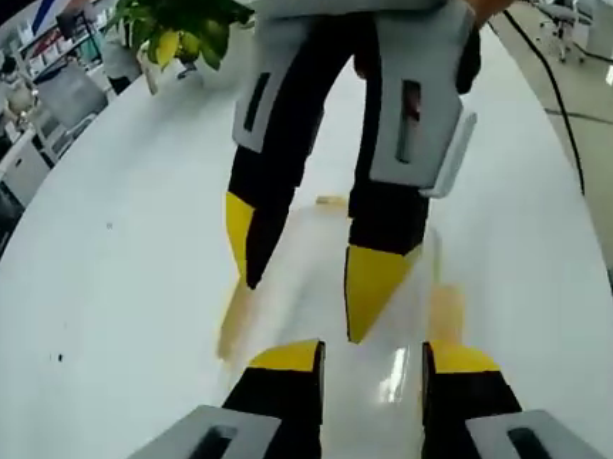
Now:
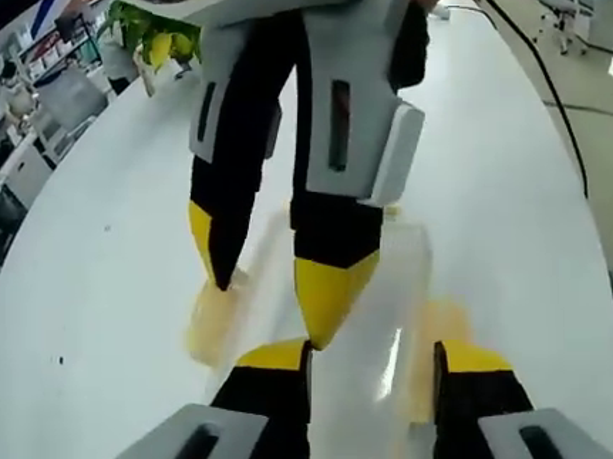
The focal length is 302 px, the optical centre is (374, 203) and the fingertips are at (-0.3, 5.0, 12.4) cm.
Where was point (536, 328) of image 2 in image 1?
[537, 326]
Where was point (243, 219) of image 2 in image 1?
[282, 213]
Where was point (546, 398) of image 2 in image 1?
[536, 399]
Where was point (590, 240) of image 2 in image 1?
[589, 241]
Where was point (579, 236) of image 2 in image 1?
[579, 238]
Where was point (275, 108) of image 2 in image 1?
[321, 106]
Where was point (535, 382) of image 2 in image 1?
[530, 381]
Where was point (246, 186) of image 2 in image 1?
[288, 180]
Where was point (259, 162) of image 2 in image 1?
[303, 157]
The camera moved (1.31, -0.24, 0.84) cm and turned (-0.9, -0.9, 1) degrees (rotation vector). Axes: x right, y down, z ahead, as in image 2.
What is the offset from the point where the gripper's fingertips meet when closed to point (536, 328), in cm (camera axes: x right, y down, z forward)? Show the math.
Match in image 1: (537, 326)
Lens distortion: too large to triangulate
Depth by eye ≈ 19.2 cm
Right of the camera ≈ 12.4 cm
Down from the camera ≈ 9.6 cm
Offset = (right, down, depth) − fingertips = (12.4, 9.6, 19.2) − (-0.3, 5.0, 12.4) = (12.7, 4.6, 6.8) cm
Between the fingers? no
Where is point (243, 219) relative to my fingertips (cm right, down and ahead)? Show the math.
Match in image 1: (282, 213)
Lens distortion: too large to triangulate
Depth by eye ≈ 13.6 cm
Right of the camera ≈ -6.3 cm
Down from the camera ≈ 0.8 cm
Offset = (right, down, depth) − fingertips = (-6.3, 0.8, 13.6) − (-0.3, 5.0, 12.4) = (-6.0, -4.2, 1.2) cm
Between the fingers? no
